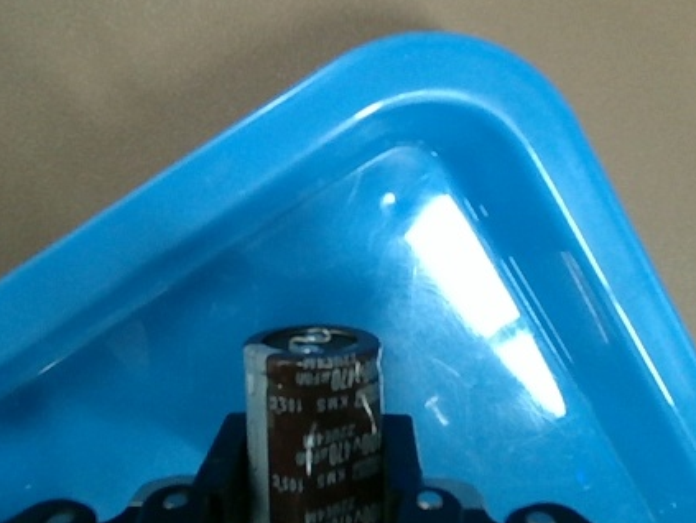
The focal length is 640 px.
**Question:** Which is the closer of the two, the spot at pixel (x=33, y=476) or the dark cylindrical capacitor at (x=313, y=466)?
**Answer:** The dark cylindrical capacitor at (x=313, y=466) is nearer the lens.

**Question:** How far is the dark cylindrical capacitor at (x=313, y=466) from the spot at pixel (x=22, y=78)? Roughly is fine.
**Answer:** Estimated: 11 cm.

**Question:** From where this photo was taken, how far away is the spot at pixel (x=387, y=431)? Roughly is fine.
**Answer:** Its depth is about 15 cm.

